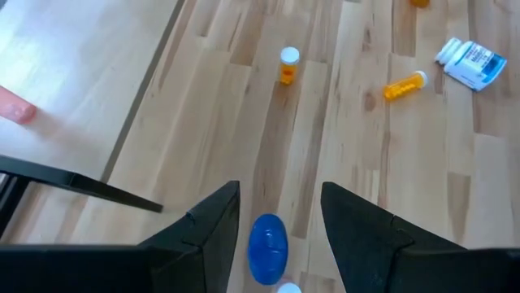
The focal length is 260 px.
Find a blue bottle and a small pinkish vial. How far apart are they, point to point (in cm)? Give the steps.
Blue bottle: pixel (268, 249), depth: about 26.3 cm
Small pinkish vial: pixel (17, 109), depth: about 23.9 cm
Difference in the image plane: about 26.8 cm
Depth difference = 26.3 - 23.9 = 2.4 cm
Distance = sqrt(difference in the image plane^2 + depth difference^2) = sqrt(26.8^2 + 2.4^2) = 26.9 cm
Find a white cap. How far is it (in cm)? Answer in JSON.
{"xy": [289, 55], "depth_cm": 37.1}
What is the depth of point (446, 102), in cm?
40.7
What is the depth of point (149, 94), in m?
0.426
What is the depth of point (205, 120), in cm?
41.0
